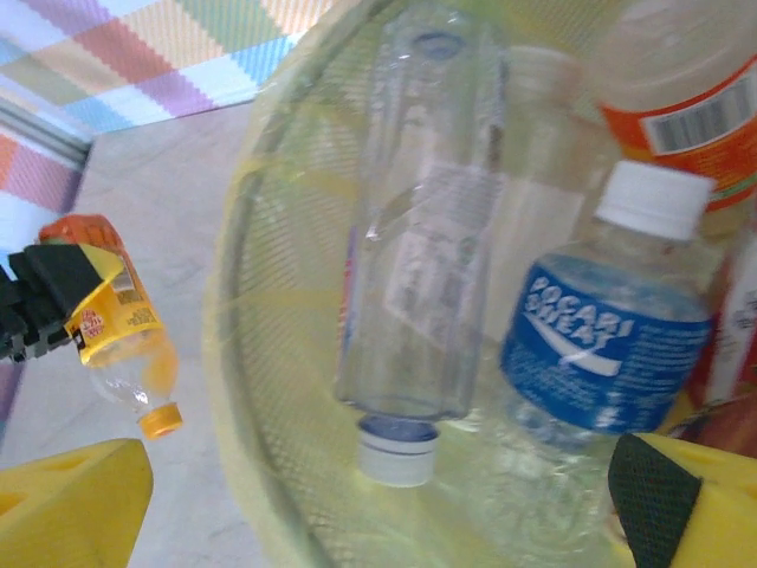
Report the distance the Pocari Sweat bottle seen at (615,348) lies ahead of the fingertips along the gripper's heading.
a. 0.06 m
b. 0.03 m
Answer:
a
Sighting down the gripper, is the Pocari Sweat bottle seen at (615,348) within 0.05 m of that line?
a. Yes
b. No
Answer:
b
